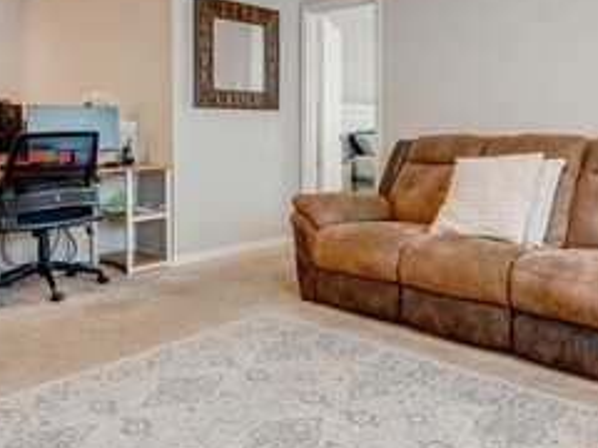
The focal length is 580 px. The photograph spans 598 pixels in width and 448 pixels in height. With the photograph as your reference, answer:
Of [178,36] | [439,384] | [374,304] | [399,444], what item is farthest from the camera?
[178,36]

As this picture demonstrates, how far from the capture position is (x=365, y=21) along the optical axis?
6.81 meters

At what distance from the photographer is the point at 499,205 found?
2771 mm

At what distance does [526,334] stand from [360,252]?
953mm

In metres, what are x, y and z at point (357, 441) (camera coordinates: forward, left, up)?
(1.95, -0.22, -0.67)

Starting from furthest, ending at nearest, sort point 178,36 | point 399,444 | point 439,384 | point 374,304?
1. point 178,36
2. point 374,304
3. point 439,384
4. point 399,444

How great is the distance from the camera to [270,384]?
2419mm

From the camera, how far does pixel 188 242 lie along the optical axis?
461 cm

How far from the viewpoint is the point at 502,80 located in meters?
3.46

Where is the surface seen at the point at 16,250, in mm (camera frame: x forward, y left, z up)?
(4630, 1807, -108)

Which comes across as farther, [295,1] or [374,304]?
[295,1]

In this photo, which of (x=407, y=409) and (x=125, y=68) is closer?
(x=407, y=409)

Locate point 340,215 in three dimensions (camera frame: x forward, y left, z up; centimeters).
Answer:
(335, -28, 7)

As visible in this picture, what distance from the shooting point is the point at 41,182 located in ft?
12.5

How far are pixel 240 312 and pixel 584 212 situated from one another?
74.3 inches

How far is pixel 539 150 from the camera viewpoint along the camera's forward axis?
2982mm

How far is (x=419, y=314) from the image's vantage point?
2.80 meters

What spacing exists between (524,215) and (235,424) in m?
1.56

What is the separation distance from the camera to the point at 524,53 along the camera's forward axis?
3299 millimetres

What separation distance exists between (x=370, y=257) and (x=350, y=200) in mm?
606

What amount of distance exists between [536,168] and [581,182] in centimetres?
26

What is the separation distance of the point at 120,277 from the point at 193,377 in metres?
1.94

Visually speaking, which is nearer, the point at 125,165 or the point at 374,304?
the point at 374,304
